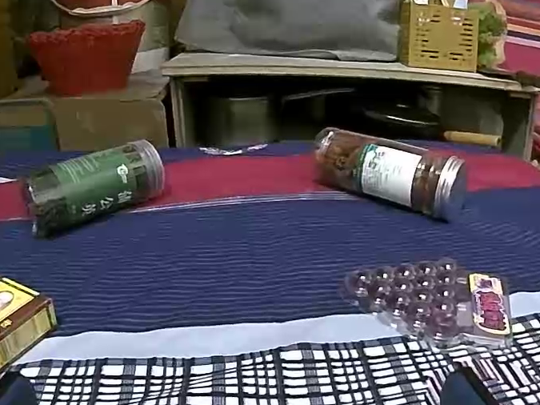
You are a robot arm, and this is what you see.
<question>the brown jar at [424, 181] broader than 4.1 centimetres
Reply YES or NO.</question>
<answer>YES.</answer>
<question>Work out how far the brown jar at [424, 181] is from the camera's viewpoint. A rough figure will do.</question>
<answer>Approx. 41 centimetres.</answer>
